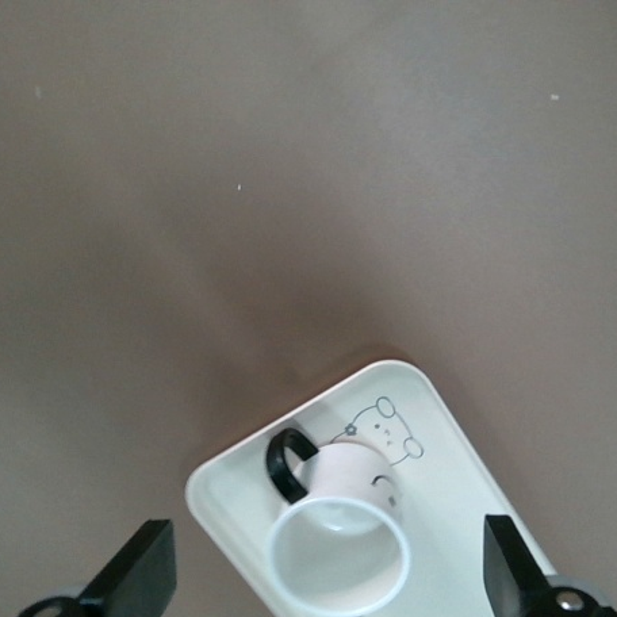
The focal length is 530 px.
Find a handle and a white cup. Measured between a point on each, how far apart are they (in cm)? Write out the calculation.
Handle: pixel (290, 439), depth: about 38.3 cm
White cup: pixel (338, 547), depth: about 41.6 cm
Offset across the image: about 9.9 cm
Depth offset = 41.6 - 38.3 = 3.3 cm
Total distance = sqrt(offset across the image^2 + depth offset^2) = sqrt(9.9^2 + 3.3^2) = 10.4 cm
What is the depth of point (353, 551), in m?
0.410
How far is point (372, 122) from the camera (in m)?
0.349
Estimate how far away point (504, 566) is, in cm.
12.5
